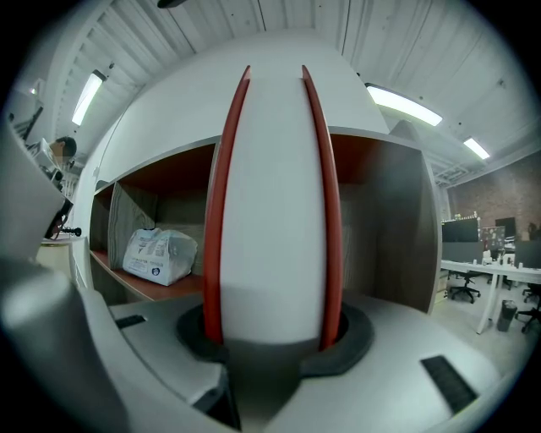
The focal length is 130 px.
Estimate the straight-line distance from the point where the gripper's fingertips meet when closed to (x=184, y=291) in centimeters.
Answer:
15.9

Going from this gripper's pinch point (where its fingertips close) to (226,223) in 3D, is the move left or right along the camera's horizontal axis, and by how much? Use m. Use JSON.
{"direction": "left", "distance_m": 0.021}

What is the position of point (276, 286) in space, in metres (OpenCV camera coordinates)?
(0.003, 0.039, 0.067)

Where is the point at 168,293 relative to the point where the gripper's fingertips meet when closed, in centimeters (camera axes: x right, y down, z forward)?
(-15.6, 6.8, 4.5)

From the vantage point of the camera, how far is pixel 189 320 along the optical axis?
0.191 ft

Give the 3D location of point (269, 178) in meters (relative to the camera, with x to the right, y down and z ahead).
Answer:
(-0.002, -0.025, 0.080)

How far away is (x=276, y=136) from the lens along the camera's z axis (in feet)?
0.281

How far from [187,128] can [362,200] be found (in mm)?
533

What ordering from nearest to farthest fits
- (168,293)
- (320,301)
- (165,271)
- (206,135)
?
(320,301), (168,293), (165,271), (206,135)

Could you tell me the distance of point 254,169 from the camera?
82 mm

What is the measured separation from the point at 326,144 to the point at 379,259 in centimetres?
23.6

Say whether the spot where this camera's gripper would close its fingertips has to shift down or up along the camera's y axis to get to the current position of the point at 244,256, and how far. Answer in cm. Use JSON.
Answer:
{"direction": "up", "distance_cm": 3.0}

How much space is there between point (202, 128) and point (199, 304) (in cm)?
43.2

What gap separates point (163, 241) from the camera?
195mm

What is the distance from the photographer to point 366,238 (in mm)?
210

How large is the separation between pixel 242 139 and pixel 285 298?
112 millimetres

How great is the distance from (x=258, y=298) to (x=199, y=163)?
0.646ft

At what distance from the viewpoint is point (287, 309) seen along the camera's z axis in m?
0.064

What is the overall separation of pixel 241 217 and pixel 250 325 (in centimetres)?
6.7

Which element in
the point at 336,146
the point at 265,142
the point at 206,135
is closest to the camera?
the point at 265,142

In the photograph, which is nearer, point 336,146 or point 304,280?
point 304,280

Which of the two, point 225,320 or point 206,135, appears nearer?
point 225,320

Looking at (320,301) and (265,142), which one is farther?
(265,142)

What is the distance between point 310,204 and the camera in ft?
0.250

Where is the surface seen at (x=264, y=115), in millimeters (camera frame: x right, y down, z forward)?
(-6, -86, 90)

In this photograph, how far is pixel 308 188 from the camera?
0.078 metres

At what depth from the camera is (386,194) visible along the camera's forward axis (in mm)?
172
